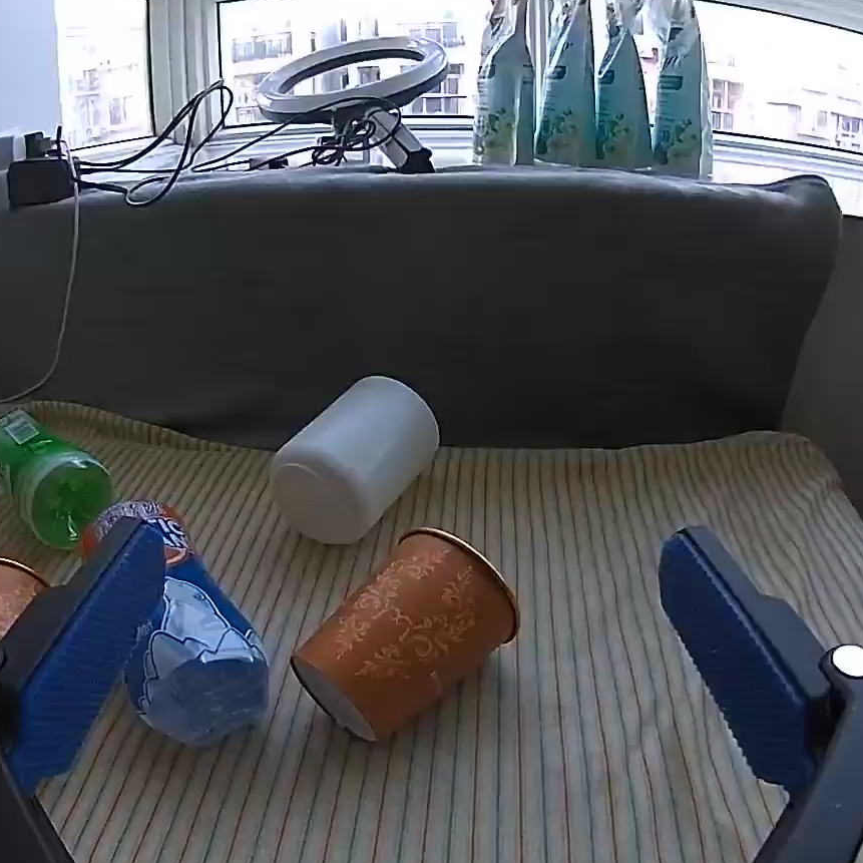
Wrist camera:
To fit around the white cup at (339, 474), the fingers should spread 7 centimeters.
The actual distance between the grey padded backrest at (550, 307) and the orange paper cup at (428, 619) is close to 28 centimeters.
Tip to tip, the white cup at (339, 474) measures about 11 centimeters.
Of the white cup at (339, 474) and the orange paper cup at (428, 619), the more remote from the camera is the white cup.
